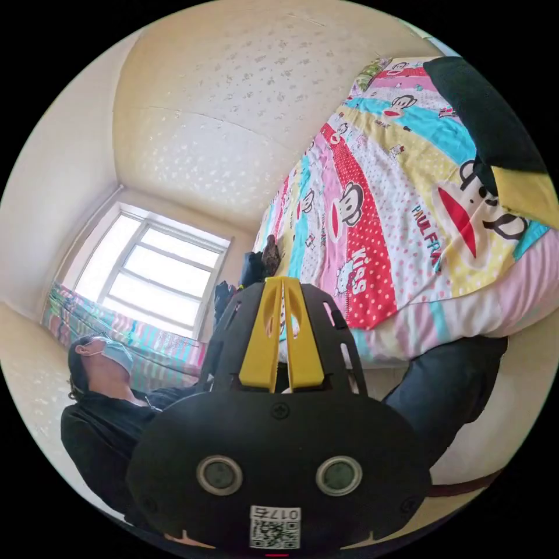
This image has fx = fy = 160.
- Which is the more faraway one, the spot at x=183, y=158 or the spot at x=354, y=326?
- the spot at x=183, y=158
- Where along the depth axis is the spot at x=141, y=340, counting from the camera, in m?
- approximately 1.25 m
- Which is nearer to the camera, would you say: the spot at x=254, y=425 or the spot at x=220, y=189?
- the spot at x=254, y=425
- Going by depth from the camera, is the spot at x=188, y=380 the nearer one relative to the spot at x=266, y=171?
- yes
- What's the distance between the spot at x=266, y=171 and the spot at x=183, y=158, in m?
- approximately 1.05 m
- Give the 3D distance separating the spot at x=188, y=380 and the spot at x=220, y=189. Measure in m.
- approximately 2.17 m
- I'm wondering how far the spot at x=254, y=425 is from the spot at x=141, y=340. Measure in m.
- approximately 1.89 m
